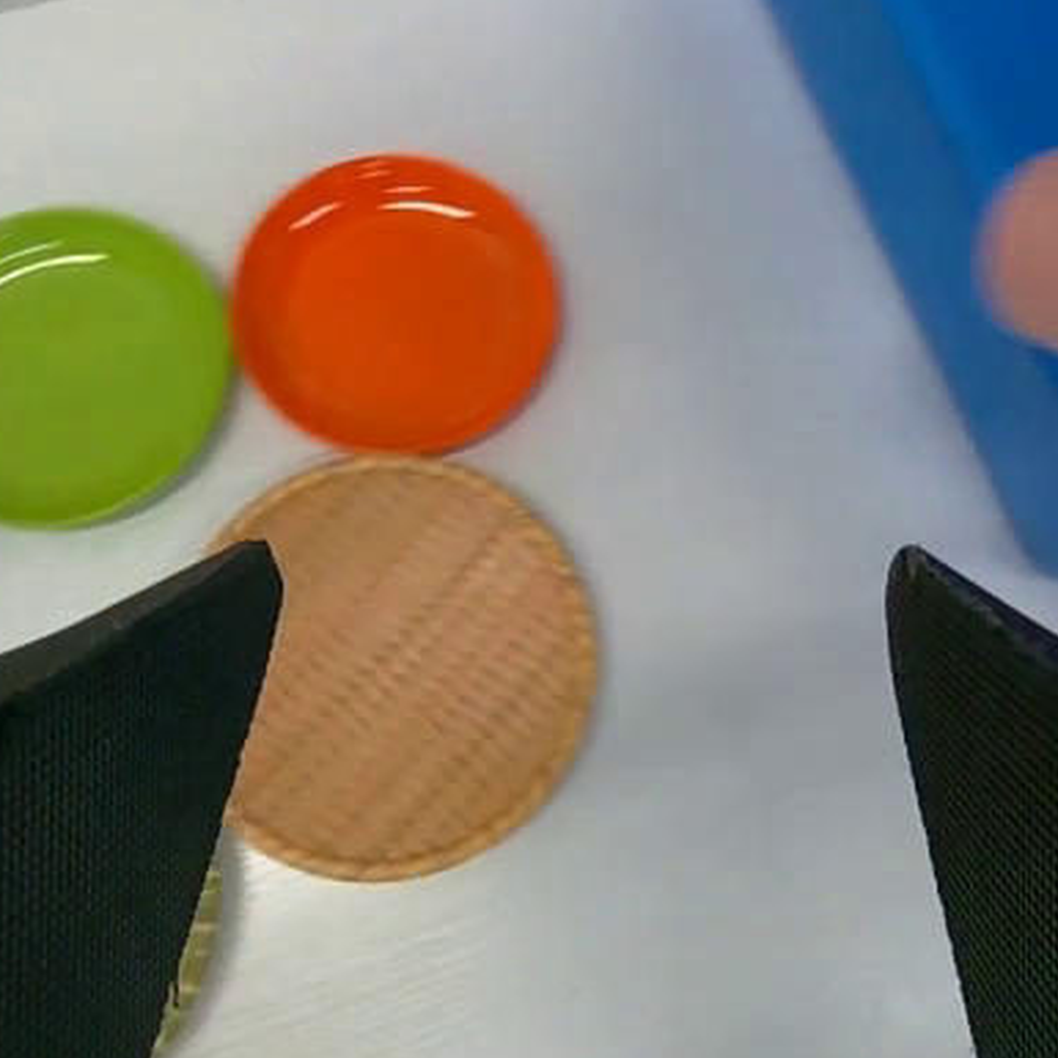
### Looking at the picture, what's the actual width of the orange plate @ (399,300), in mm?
150 millimetres

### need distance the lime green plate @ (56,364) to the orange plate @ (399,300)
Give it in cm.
15.7 centimetres

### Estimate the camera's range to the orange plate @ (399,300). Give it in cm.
51.3 centimetres

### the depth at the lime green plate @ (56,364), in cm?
48.7 centimetres

